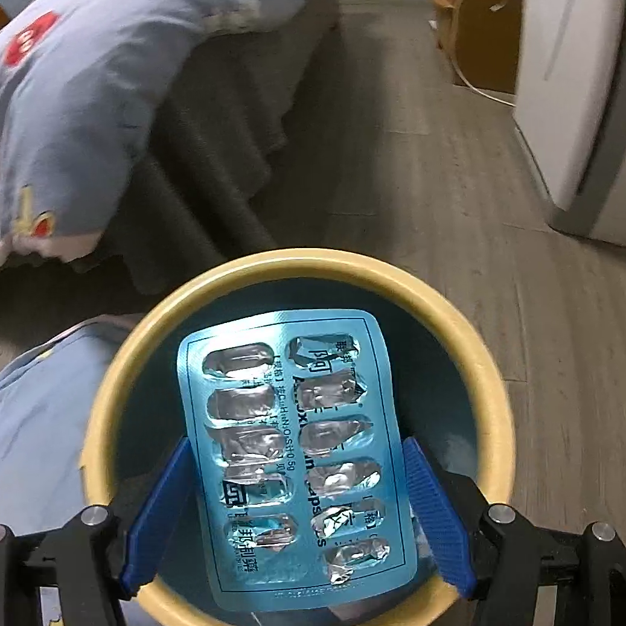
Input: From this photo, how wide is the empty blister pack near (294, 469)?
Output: 6.3 centimeters
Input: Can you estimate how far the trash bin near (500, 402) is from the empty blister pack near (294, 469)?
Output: 13.2 centimeters
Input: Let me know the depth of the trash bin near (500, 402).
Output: 17.8 centimeters
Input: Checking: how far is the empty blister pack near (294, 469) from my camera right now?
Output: 10.5 centimeters
